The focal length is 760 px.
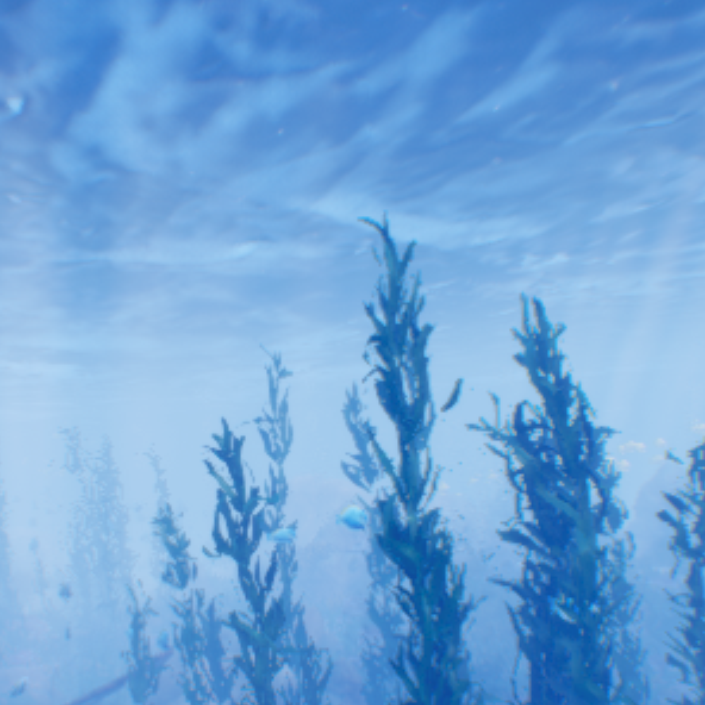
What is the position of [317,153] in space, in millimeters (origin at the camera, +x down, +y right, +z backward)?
(-3986, -849, -16598)

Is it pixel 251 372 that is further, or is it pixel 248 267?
pixel 251 372

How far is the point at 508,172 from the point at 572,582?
12.5 meters

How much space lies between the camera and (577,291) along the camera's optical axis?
3544cm

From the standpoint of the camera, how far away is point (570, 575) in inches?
355

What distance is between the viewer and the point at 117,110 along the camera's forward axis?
13564 millimetres

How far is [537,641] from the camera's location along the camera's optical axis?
29.8 feet

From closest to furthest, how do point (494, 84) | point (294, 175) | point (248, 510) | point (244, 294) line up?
point (248, 510) < point (494, 84) < point (294, 175) < point (244, 294)

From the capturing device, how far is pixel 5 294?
80.1ft

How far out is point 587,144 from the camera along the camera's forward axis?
18117 millimetres

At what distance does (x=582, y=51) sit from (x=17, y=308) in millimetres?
20354

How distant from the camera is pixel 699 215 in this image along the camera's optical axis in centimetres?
2519

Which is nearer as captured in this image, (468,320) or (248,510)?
(248,510)

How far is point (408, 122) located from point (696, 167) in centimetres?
883

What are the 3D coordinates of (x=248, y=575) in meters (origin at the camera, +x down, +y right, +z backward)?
(2.97, -1.40, -9.65)

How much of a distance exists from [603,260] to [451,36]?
61.3 feet

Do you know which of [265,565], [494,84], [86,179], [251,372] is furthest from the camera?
[251,372]

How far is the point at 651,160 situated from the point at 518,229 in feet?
16.7

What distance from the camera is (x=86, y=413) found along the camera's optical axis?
228 ft

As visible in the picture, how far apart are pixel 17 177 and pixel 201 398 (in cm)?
5227

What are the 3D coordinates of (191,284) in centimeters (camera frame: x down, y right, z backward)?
(-217, -563, -2610)

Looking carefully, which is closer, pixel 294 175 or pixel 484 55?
pixel 484 55

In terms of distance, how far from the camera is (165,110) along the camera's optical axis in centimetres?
1381
